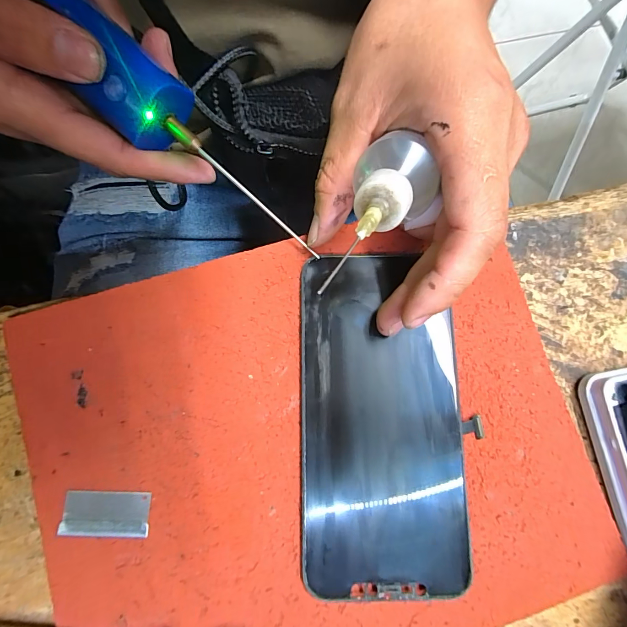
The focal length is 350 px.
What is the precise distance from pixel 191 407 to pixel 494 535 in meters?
0.155

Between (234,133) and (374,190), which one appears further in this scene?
(234,133)

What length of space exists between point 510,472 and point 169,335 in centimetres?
18.0

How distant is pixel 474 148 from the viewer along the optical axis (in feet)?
0.400

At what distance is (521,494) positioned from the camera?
0.168m

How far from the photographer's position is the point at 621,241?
19.7cm

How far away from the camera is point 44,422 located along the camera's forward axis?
166 millimetres

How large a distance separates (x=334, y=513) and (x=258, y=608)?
0.171 ft

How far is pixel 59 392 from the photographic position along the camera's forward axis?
0.554 ft

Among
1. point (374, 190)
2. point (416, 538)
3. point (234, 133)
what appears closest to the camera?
point (374, 190)

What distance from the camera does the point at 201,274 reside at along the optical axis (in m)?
0.182

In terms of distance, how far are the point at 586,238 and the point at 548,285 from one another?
3.7cm

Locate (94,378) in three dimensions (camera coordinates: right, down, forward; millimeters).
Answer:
(-106, 31, 171)

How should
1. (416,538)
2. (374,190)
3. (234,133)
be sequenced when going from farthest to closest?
(234,133) > (416,538) > (374,190)

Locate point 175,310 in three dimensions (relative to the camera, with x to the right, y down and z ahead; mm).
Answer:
(-70, -2, 178)

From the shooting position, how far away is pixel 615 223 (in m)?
0.199

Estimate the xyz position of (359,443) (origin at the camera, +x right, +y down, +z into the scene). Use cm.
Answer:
(2.2, 6.2, 16.8)

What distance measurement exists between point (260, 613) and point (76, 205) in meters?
0.339

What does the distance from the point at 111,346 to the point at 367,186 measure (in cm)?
14.2

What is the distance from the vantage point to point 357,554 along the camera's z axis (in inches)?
6.21

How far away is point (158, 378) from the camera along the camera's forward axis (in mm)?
172

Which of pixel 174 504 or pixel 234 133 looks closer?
pixel 174 504

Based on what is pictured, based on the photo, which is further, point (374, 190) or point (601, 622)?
point (601, 622)
